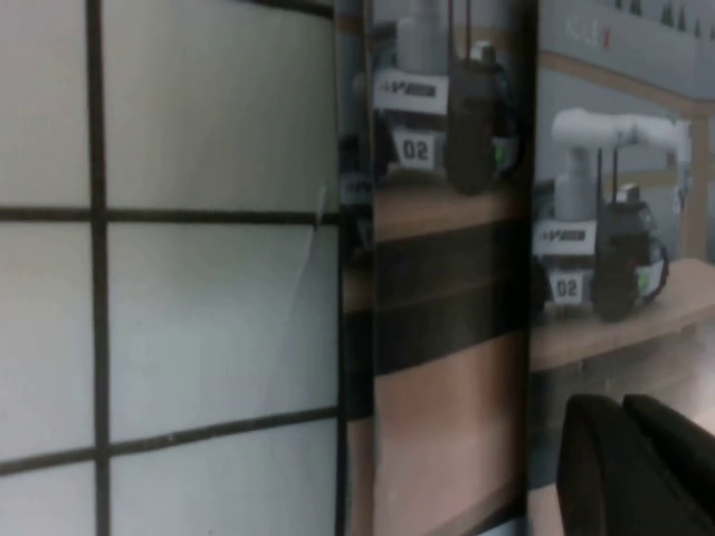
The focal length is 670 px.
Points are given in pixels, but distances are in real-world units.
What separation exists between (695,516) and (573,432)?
33 mm

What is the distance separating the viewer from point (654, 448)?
3.63 inches

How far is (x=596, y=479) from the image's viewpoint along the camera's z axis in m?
0.091

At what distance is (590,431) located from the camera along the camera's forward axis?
0.097 meters

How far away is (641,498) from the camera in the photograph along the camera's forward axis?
78 mm

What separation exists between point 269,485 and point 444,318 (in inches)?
3.13

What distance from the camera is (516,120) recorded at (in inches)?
5.30

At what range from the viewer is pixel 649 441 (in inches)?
3.66

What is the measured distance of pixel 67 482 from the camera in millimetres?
155

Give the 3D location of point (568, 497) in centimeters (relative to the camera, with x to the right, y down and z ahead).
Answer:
(3.5, 3.6, 11.0)

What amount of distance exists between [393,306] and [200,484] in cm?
8.1

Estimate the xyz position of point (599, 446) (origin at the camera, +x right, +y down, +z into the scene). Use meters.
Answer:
(0.033, 0.023, 0.092)

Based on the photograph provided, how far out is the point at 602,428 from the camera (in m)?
0.096

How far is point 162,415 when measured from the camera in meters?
0.166

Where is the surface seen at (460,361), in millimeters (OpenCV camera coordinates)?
(21, 17, 134)
